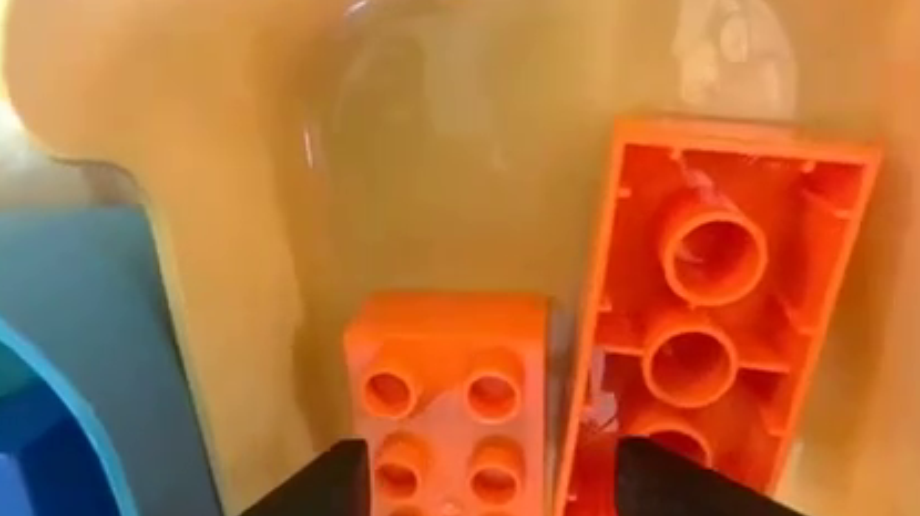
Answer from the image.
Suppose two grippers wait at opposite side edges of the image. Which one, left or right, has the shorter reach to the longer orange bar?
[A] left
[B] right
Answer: B
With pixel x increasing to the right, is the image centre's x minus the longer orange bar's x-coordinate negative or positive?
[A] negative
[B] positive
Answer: A
